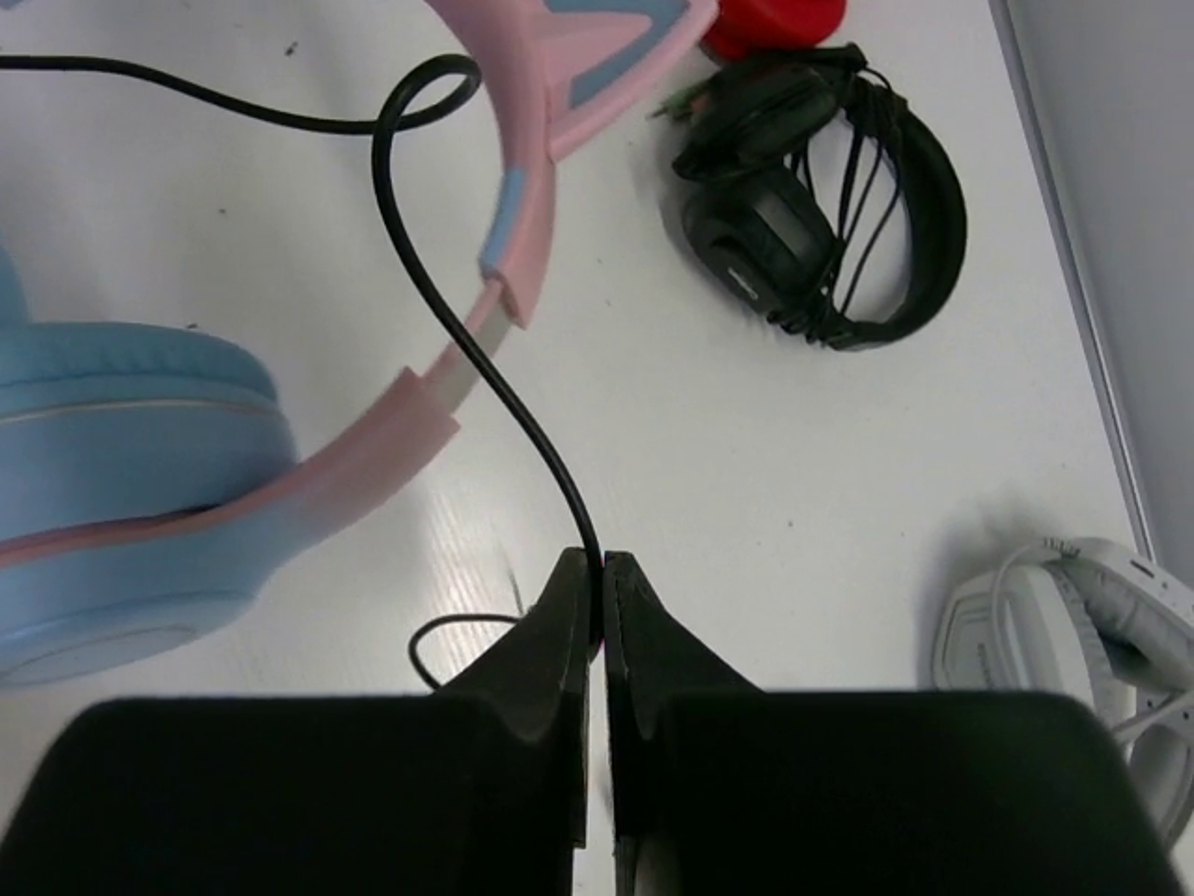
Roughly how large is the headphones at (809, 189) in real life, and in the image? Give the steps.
Real size: about 18.3 cm
Edges: (716, 76), (921, 325)
Apparent size = sqrt((921 - 716)^2 + (325 - 76)^2) = 323 px
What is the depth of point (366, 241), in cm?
37.4
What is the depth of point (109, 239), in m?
0.34
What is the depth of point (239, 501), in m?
0.14
